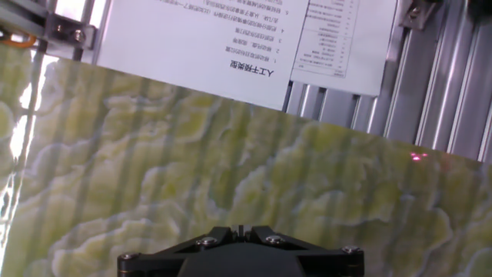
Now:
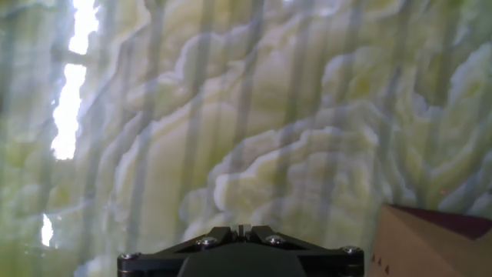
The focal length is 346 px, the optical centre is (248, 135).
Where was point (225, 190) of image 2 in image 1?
[62, 261]
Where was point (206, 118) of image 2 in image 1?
[52, 205]
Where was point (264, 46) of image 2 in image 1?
[100, 156]
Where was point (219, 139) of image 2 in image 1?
[60, 222]
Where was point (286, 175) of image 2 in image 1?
[110, 253]
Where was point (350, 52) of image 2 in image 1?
[164, 165]
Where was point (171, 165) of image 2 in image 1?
[22, 239]
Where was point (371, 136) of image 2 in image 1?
[176, 227]
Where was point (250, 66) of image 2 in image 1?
[88, 169]
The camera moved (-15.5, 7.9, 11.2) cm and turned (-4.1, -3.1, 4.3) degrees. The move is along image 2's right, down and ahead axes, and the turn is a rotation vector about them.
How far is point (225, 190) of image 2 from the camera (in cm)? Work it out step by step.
In image 1: (62, 261)
Lens distortion: small
Corrected for the turn = (62, 261) rotated by (4.1, 3.1, -4.3) degrees = (98, 243)
Disparity in x = 98 − 225 = -127 px
Pixels from centre = 98 − 248 = -150 px
Depth = (focal length × move right − pixels from centre × move ahead) / disparity = (346 × (-15.5) − (-150) × 11.2) / (-127) = (-5363 − (-1680)) / (-127) = -3683 / (-127) = 29.0 cm
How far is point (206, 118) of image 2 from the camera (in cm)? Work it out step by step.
In image 1: (52, 205)
Lens distortion: small
Corrected for the turn = (52, 205) rotated by (4.1, 3.1, -4.3) degrees = (83, 191)
Disparity in x = 83 − 206 = -123 px
Pixels from centre = 83 − 248 = -165 px
Depth = (focal length × move right − pixels from centre × move ahead) / disparity = (346 × (-15.5) − (-165) × 11.2) / (-123) = (-5363 − (-1848)) / (-123) = -3515 / (-123) = 28.6 cm
